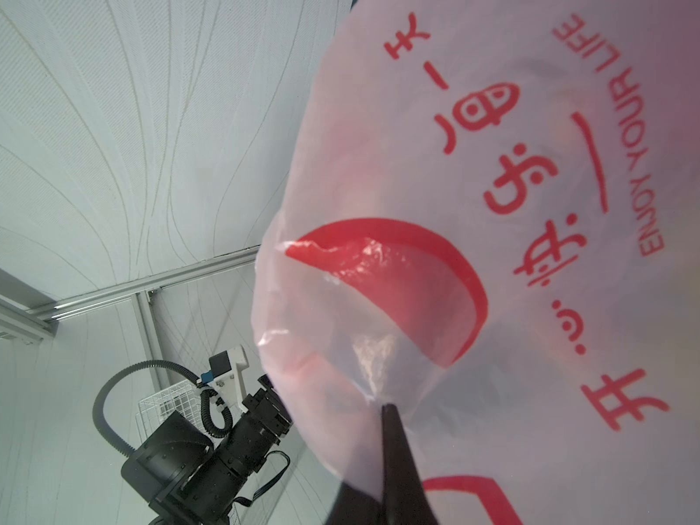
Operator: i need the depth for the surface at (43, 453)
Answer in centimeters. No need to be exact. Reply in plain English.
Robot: It's 64cm away.
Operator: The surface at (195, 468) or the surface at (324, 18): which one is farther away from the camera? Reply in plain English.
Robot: It's the surface at (324, 18).
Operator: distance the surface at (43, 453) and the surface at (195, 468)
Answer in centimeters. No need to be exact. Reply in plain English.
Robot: Roughly 53cm in a straight line.
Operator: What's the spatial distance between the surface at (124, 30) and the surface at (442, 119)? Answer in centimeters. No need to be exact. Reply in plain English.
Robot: They're about 43cm apart.
